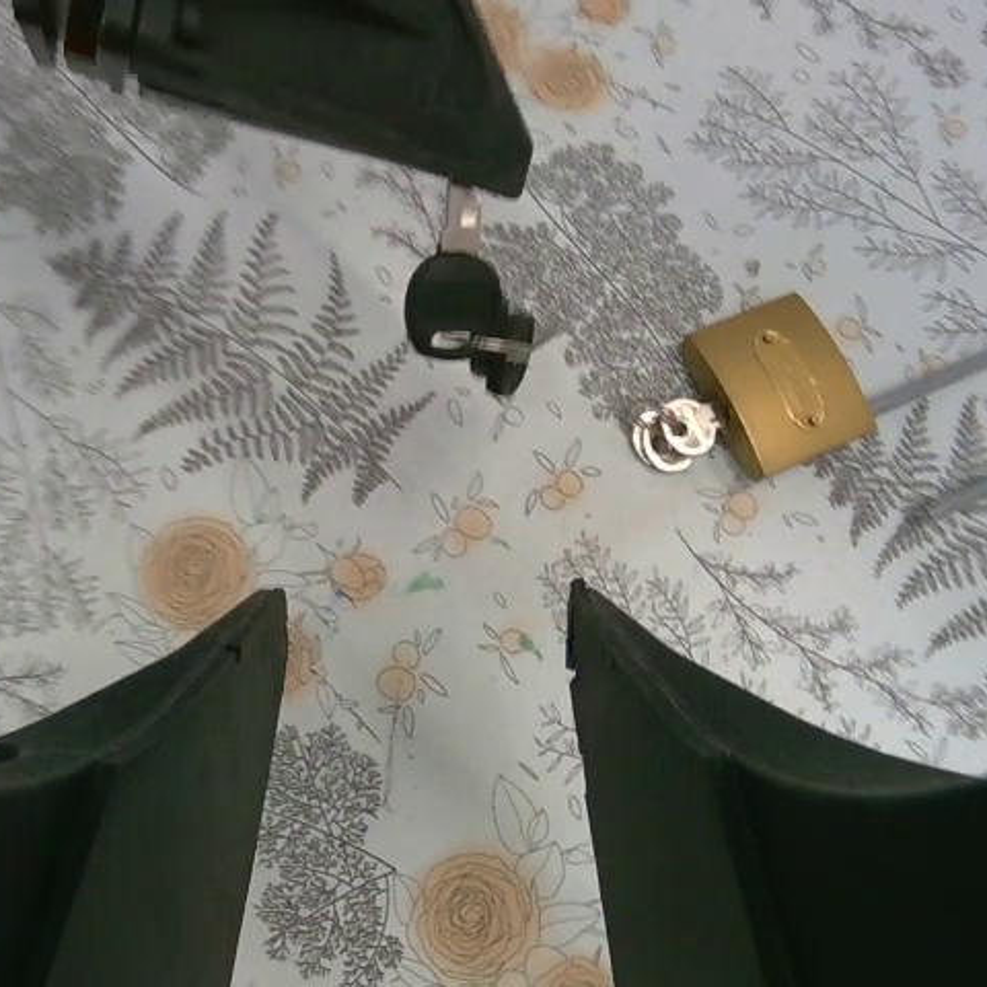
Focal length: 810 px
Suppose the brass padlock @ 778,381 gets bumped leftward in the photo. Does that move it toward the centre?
yes
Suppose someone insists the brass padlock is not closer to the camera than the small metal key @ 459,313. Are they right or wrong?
right
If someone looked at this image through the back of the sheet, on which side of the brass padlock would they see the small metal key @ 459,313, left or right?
right
